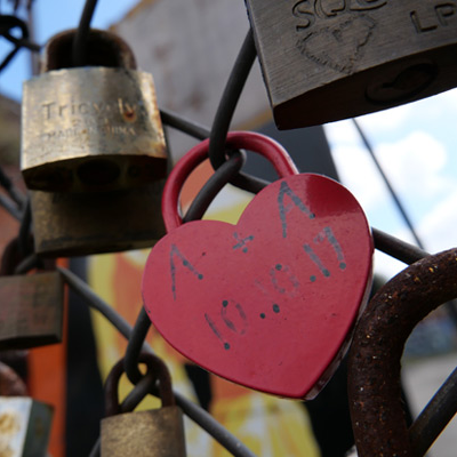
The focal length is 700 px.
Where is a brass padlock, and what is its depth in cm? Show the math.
Pixel: (90, 120)
Opposite edges: (90, 31), (95, 190)
Size in pixels = sqrt((95 - 90)^2 + (190 - 31)^2) = 159 px
Physical size: about 4.2 cm
Distance from the camera = focal length * physical size / size in pixels = 700 * 4.2 / 159 = 18.5 cm
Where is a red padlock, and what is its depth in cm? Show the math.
Pixel: (262, 279)
Opposite edges: (237, 382), (287, 153)
Size in pixels = sqrt((287 - 237)^2 + (382 - 153)^2) = 234 px
Physical size: about 4.6 cm
Distance from the camera = focal length * physical size / size in pixels = 700 * 4.6 / 234 = 13.8 cm
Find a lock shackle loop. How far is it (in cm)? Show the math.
Pixel: (202, 155)
Opposite edges: (162, 193), (277, 142)
Size in pixels = sqrt((277 - 162)^2 + (193 - 142)^2) = 126 px
Physical size: about 2.9 cm
Distance from the camera = focal length * physical size / size in pixels = 700 * 2.9 / 126 = 16.1 cm
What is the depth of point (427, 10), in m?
0.128
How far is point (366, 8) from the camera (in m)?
0.132
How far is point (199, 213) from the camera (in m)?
0.159
